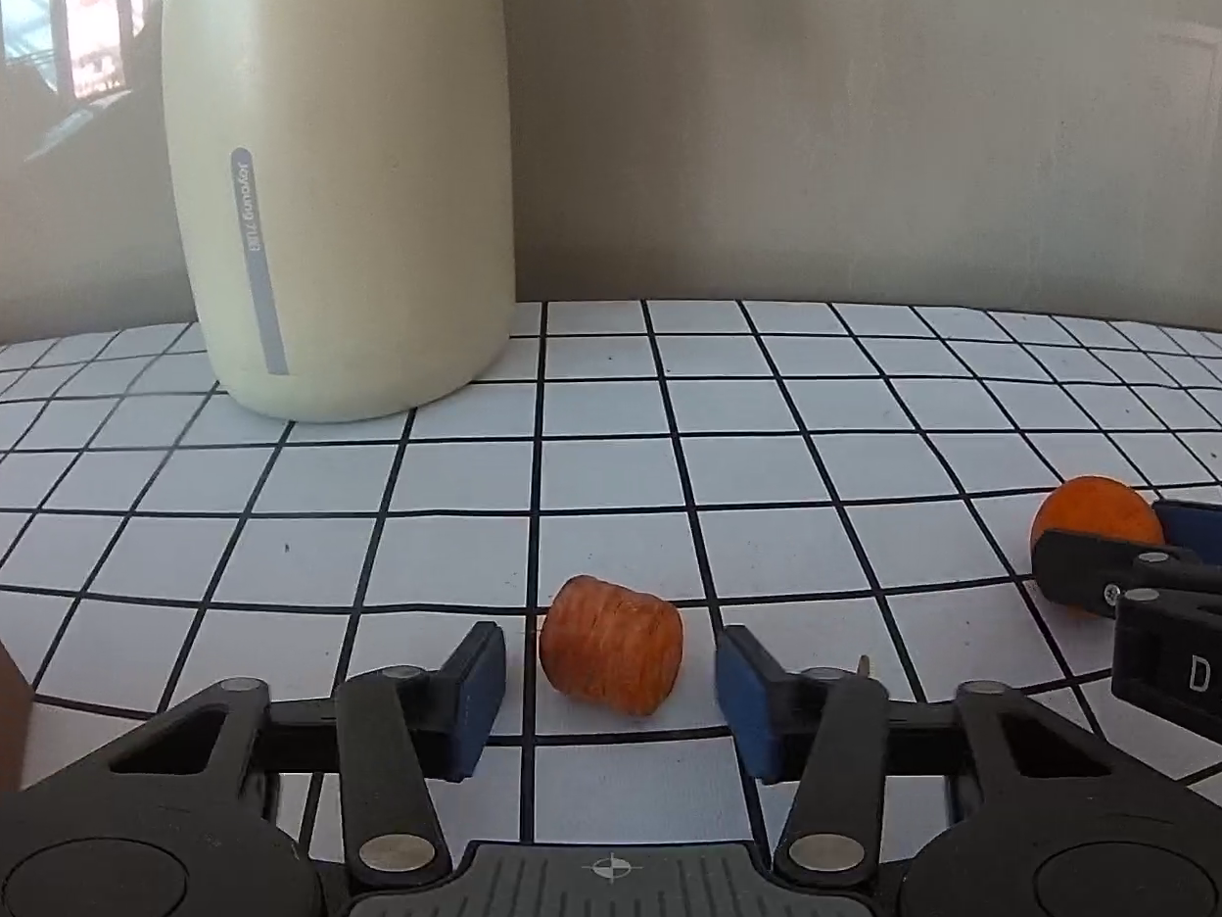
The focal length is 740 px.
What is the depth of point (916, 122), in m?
0.342
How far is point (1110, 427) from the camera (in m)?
0.274
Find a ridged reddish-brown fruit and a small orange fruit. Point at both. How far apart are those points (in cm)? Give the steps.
Ridged reddish-brown fruit: at (610, 644), depth: about 15.4 cm
Small orange fruit: at (1100, 506), depth: about 17.4 cm
Offset in the image plane: about 14.0 cm
Depth offset = 17.4 - 15.4 = 2.0 cm
Total distance = sqrt(offset in the image plane^2 + depth offset^2) = sqrt(14.0^2 + 2.0^2) = 14.1 cm
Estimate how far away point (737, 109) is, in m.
0.338
